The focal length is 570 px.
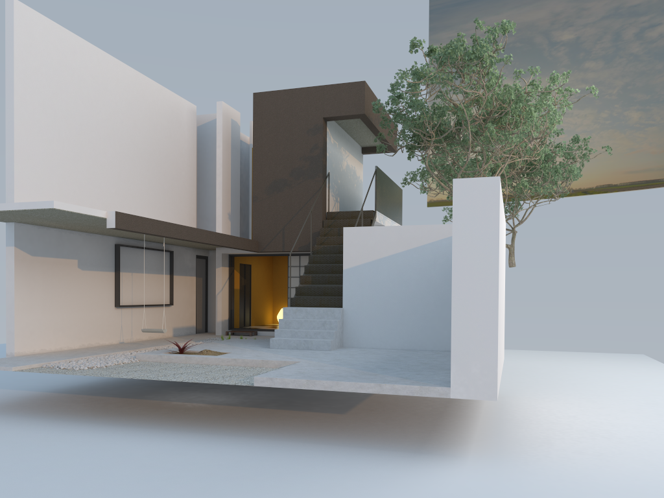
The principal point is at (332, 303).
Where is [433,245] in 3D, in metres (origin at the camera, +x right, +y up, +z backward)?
(1.81, 1.03, -10.20)

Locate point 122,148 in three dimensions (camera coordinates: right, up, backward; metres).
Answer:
(-4.33, 3.19, -11.85)

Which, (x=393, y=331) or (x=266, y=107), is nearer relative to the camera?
(x=393, y=331)

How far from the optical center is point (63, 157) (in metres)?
10.3

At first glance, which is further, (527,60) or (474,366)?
(527,60)

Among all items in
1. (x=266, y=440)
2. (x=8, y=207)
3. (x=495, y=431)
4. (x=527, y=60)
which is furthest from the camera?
(x=527, y=60)

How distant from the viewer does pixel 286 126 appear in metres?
13.3

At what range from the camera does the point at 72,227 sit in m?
10.1

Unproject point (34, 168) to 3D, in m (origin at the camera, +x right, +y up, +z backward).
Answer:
(-5.03, 2.27, -9.69)

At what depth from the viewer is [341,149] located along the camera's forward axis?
14.5 metres

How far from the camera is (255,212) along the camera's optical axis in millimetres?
13579

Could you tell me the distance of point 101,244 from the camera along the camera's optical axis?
37.0 ft

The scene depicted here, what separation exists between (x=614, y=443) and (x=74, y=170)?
32.3 feet

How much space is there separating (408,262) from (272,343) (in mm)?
2858

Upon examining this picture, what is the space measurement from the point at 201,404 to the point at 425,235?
15.8 feet

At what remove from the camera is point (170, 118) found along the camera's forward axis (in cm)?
1348

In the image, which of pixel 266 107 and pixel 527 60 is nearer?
pixel 266 107

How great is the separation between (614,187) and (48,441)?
2040 cm

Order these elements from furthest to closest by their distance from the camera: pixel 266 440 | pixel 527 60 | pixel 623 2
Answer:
pixel 527 60 > pixel 623 2 > pixel 266 440

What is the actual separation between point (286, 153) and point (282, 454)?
28.8ft

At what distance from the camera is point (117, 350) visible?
1041 centimetres

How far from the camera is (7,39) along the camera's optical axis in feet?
30.5

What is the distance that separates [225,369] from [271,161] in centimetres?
665
